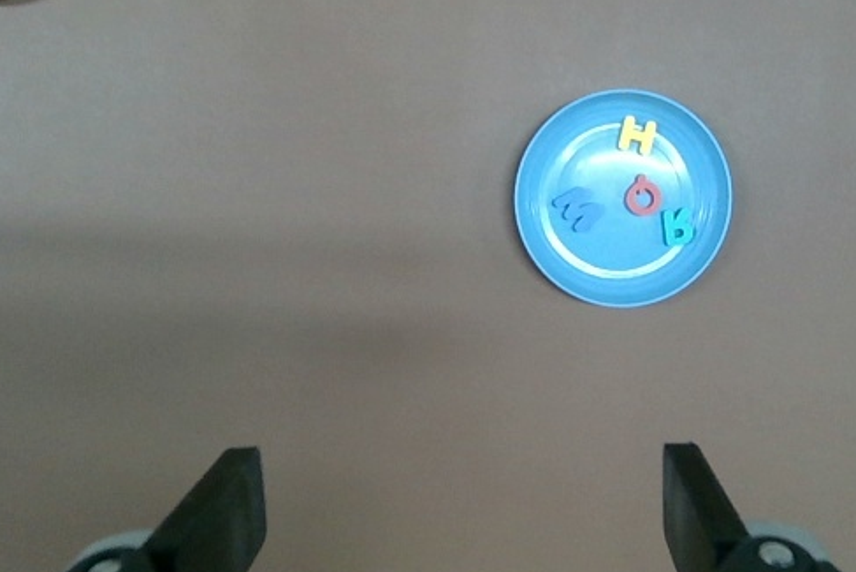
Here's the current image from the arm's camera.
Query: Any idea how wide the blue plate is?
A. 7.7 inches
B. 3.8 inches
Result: A
